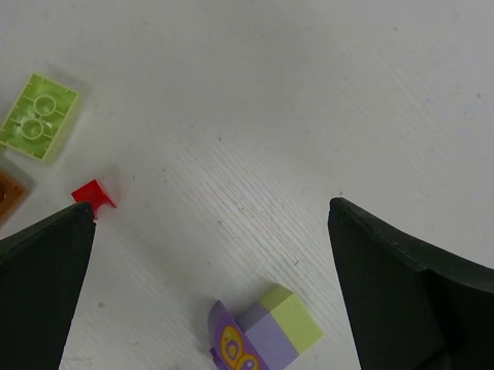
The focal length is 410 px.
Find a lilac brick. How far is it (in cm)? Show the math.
Pixel: (269, 339)
Edges: (247, 309), (287, 365)
Apparent size = √((287 - 247)² + (365 - 309)²) = 69 px
Actual size ≈ 3.9 cm
Depth = focal length · actual size / apparent size = 410 · 3.9 / 69 = 23.2 cm
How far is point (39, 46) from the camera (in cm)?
27.2
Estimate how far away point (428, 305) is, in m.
0.07
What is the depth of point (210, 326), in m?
0.25
